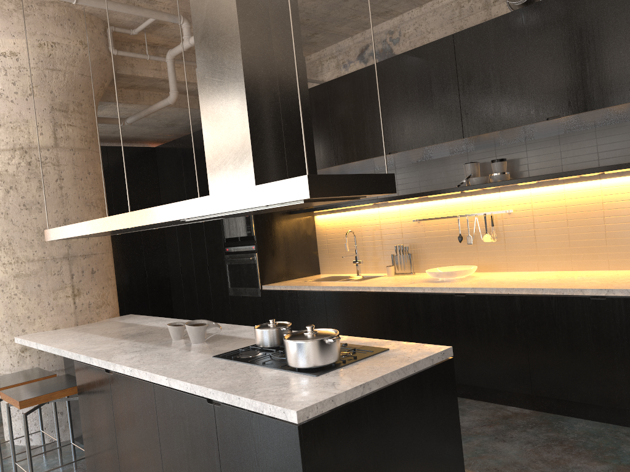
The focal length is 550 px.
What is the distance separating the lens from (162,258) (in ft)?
26.5

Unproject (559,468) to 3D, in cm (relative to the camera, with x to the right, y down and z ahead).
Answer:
(146, 139, 325)

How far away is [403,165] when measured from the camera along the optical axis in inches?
240

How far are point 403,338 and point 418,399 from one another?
8.77ft

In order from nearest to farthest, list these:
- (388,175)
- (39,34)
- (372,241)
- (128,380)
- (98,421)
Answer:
(388,175) → (128,380) → (98,421) → (39,34) → (372,241)

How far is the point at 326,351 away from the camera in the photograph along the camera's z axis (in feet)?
7.96

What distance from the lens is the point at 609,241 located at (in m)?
4.63

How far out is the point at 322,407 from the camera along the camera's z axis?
6.58 feet

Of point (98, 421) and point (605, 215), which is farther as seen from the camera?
point (605, 215)

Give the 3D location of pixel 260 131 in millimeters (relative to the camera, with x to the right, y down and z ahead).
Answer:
(-247, -477, 2479)

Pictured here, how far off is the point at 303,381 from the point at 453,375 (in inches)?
30.8

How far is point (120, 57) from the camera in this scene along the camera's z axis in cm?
546

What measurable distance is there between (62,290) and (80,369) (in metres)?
1.47

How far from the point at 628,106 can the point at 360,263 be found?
3408 millimetres

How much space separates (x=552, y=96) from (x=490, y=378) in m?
2.23

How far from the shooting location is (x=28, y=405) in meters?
3.44

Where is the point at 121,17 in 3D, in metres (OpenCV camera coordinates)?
(-1.75, -1.98, 4.94)

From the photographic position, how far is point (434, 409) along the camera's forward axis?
2.48 m

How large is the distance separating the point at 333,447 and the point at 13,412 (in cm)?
379

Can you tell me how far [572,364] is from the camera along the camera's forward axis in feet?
12.9

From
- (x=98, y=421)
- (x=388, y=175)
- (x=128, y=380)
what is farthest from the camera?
(x=98, y=421)

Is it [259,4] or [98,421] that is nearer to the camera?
[259,4]

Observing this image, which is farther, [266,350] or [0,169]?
[0,169]
